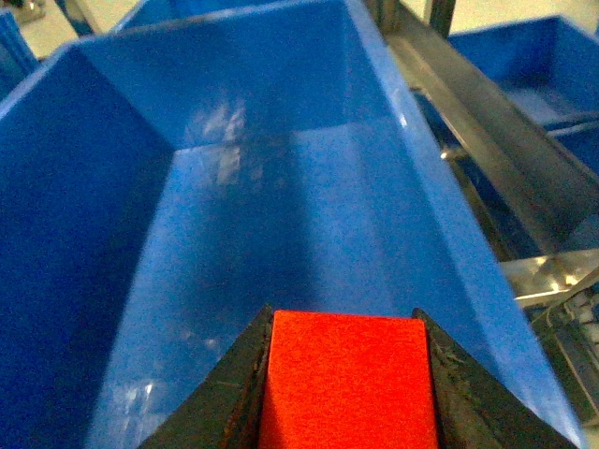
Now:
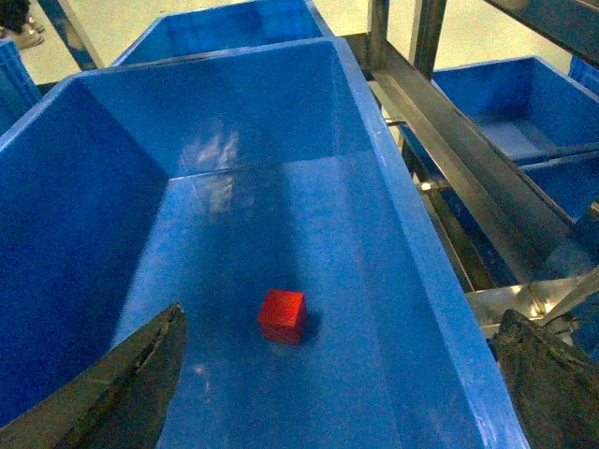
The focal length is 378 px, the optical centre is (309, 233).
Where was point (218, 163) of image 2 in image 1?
[225, 133]
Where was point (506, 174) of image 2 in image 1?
[533, 140]
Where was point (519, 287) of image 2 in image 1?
[544, 259]
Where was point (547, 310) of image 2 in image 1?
[573, 282]
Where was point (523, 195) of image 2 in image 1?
[550, 162]
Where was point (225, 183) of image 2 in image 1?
[232, 155]
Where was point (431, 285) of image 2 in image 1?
[461, 255]
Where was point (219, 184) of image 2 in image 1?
[226, 156]
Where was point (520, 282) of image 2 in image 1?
[545, 254]
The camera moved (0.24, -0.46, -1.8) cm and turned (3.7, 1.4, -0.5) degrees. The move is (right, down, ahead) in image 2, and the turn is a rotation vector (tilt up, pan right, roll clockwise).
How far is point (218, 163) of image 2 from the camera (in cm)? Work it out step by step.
In image 1: (225, 133)
Lens distortion: small
Corrected for the turn = (225, 133) rotated by (-3.7, -1.4, 0.5) degrees = (217, 157)
Parallax in y = 157 - 163 = -6 px, too small to triangulate
Estimated depth ≈ 57.0 cm
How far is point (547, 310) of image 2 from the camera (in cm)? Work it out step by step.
In image 1: (573, 282)
Lens distortion: small
Corrected for the turn = (573, 282) rotated by (-3.7, -1.4, 0.5) degrees = (562, 308)
Parallax in x = 562 - 547 = 15 px
Pixels from centre = 562 - 309 = 253 px
Depth = (focal length · move right - pixels from centre · move ahead) / parallax = (378 · 0.24 - 253 · (-1.8)) / 15 = (90.72 - (-455.4)) / 15 = 546.12 / 15 = 36.4 cm
